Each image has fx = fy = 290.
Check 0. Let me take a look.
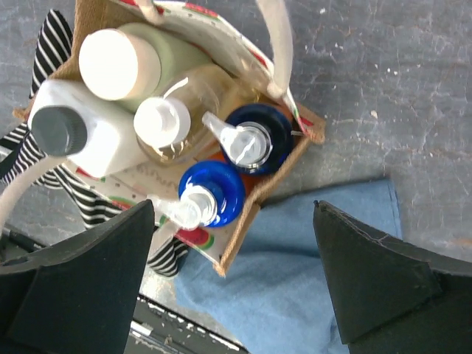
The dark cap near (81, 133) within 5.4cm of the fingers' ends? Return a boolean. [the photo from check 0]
False
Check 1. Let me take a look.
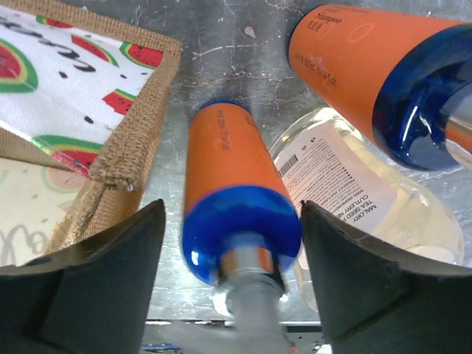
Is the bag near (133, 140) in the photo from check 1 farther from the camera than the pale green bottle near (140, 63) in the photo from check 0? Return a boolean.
False
